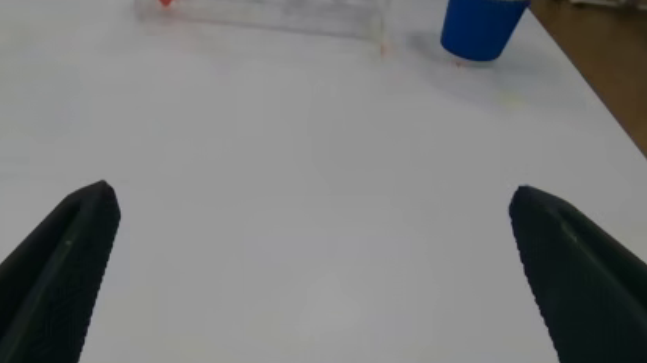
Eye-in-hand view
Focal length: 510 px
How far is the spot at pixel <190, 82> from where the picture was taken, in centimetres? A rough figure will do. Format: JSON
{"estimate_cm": 42}
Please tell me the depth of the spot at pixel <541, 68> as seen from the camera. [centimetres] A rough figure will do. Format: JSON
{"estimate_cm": 53}
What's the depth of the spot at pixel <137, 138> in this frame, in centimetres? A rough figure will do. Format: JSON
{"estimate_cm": 35}
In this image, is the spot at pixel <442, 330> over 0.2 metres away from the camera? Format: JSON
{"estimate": true}
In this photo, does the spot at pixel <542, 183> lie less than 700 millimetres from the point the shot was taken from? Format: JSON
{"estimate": true}
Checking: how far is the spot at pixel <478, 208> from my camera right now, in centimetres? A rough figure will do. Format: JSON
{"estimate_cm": 35}
